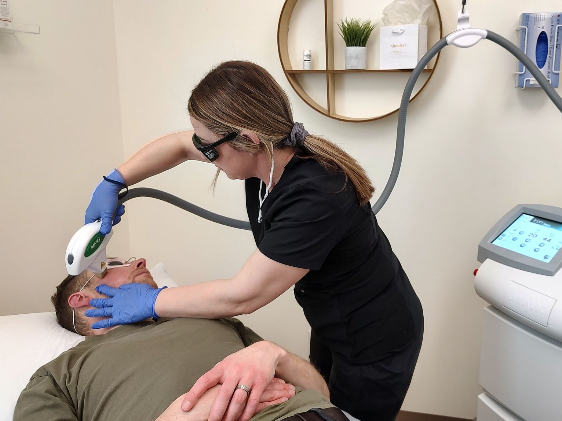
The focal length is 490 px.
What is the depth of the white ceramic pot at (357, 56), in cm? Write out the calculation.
Opposite edges: (355, 46), (355, 69)
True size ~ 8.5 cm
Apparent size = 69 - 46 = 23 px
Distance from the camera = focal length * true size / apparent size = 490 * 8.5 / 23 = 181.1 cm
